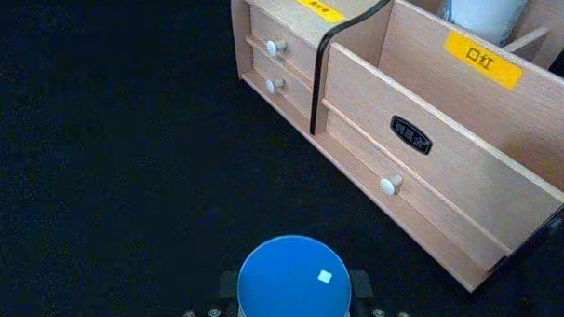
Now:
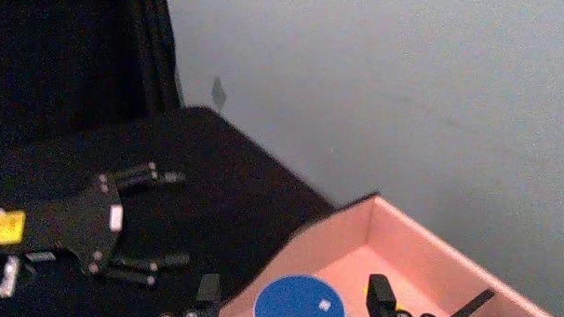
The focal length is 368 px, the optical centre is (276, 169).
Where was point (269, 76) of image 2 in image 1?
out of view
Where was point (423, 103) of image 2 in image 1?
out of view
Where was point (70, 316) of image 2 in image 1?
[119, 40]
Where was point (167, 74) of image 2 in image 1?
out of view
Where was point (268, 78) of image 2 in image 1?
out of view
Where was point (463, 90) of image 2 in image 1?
out of view
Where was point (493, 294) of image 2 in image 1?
out of view
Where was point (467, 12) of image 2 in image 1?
out of view
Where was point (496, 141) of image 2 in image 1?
out of view
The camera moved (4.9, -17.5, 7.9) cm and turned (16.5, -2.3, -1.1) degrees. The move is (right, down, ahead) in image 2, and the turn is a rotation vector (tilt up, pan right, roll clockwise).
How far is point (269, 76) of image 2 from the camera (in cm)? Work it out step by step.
Same point in image 1: out of view, so can't triangulate
Estimated depth ≈ 55.8 cm
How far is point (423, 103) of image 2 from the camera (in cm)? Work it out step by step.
Same point in image 1: out of view, so can't triangulate
Estimated depth ≈ 34.4 cm
